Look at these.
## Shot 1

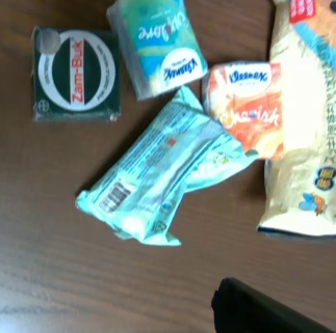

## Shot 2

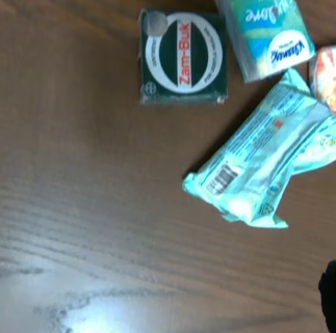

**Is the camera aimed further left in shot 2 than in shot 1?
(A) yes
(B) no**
(A) yes

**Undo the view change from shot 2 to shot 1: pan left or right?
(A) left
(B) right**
(A) left

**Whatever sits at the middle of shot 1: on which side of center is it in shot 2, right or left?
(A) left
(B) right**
(B) right

